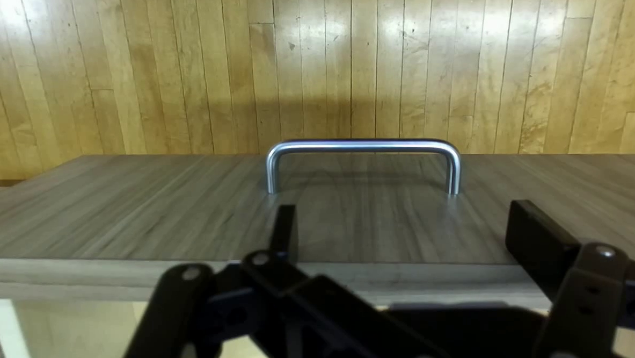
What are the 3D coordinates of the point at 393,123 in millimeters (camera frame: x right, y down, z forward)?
(189, -136, 967)

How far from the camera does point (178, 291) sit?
0.102 meters

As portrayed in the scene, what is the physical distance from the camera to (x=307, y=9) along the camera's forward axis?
898mm

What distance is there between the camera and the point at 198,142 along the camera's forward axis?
1010mm

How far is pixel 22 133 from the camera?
3.320ft

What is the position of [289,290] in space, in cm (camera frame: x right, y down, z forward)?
(-0.7, 2.7, 9.6)

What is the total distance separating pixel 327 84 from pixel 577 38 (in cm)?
57.2

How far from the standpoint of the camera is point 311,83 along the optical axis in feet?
3.120

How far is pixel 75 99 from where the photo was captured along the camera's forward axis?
98.0cm

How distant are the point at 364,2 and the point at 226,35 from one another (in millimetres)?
326

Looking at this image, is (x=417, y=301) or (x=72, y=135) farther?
(x=72, y=135)

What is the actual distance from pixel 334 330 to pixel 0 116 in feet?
4.004

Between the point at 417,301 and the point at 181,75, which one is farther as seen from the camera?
the point at 181,75

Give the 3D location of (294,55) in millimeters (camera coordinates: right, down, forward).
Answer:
(-54, -293, 932)

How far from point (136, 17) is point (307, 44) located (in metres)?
0.395

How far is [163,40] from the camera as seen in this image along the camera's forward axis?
930 mm

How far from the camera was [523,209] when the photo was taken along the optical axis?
148mm

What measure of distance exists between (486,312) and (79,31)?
1083 mm

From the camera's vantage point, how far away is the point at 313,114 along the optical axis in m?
0.974

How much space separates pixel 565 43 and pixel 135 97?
3.328 ft

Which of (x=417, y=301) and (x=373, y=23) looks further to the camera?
(x=373, y=23)
